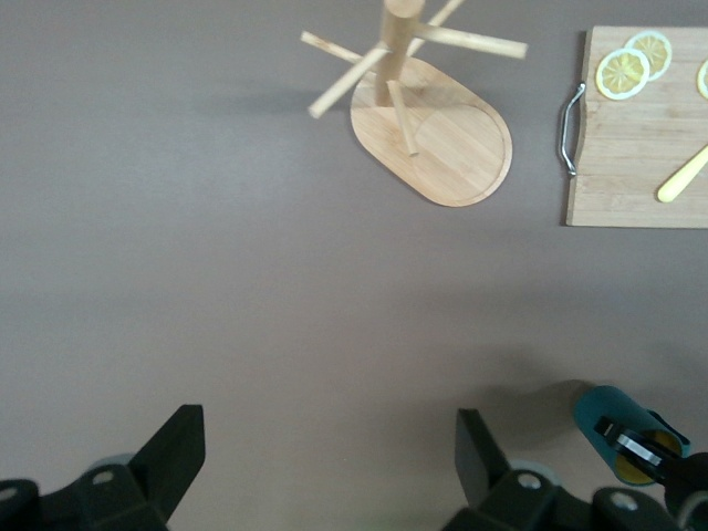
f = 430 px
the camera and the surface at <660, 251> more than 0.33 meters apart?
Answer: yes
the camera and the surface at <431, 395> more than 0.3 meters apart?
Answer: yes
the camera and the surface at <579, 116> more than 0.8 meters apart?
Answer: no
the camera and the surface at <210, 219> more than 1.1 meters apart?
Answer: no
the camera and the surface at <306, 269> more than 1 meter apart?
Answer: no
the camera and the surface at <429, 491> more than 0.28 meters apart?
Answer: yes
